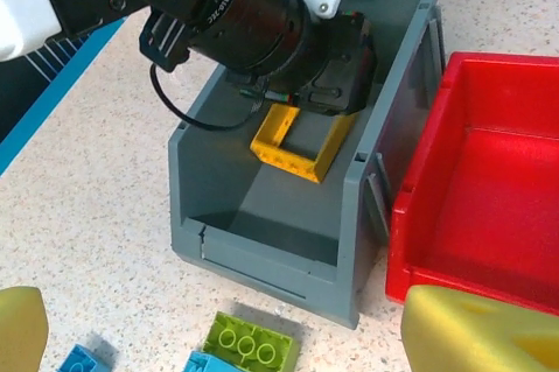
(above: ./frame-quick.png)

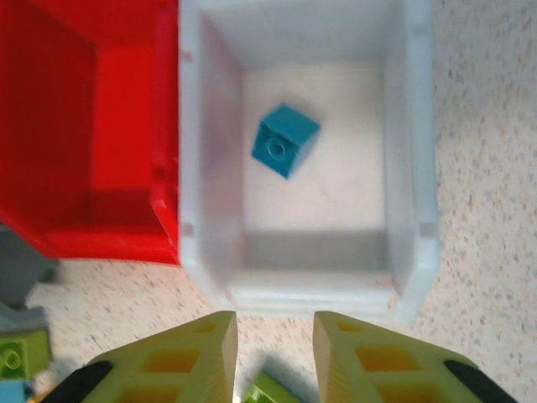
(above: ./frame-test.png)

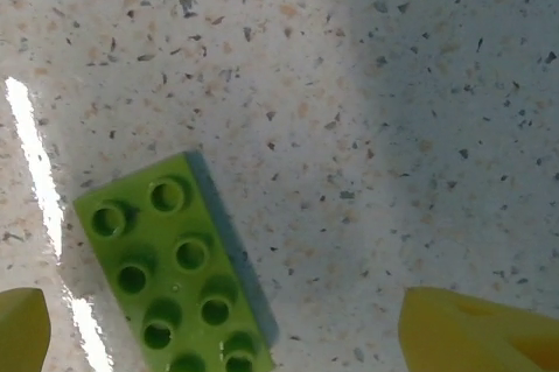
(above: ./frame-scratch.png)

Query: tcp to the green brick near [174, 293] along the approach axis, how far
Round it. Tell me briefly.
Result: About 2 centimeters.
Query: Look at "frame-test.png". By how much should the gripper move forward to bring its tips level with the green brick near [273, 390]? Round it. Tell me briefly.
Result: 7 centimeters forward.
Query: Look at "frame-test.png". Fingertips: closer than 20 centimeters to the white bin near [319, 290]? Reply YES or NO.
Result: YES.
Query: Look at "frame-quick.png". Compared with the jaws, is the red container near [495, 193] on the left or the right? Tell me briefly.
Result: right
